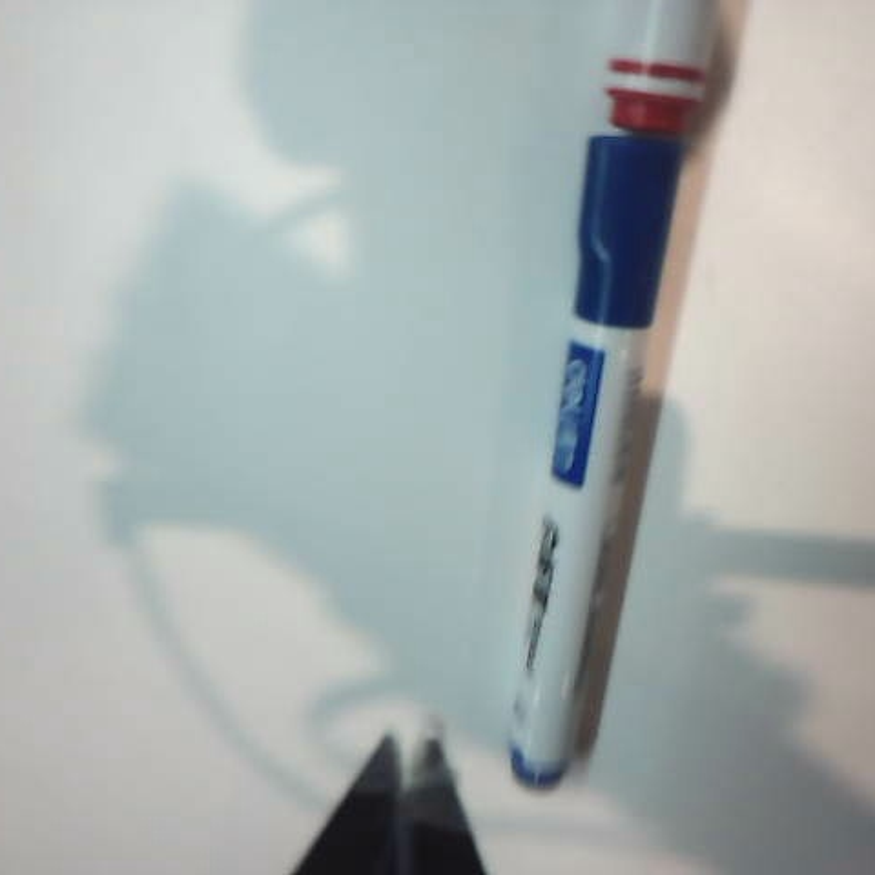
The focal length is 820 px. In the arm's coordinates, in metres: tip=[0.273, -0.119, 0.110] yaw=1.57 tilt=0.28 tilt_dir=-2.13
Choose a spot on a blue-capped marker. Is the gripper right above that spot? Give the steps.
Blue-capped marker: at (591, 456)
Going straight down, the gripper lands at: (537, 494)
Error right in the image ≈ 0.011 m
Error up in the image ≈ 0.012 m
Image right, in the arm's axes = (cos(yaw), sin(yaw)) = (cos(1.57), sin(1.57)) = (0.001, 1.000)
Image up, in the arm's axes = (-sin(yaw), cos(yaw)) = (-1.000, 0.001)
Move = error right · image right + error up · image up = 0.011 · (0.001, 1.000) + 0.012 · (-1.000, 0.001) = (-0.012, 0.011) m
New position = tip + move = (0.273, -0.119) + (-0.012, 0.011) = (0.261, -0.108) m
Distance to move = √((-0.012)² + 0.011²) = 0.016 m
Lined up (within 0.02 m)? 0.016 < 0.02, so yes
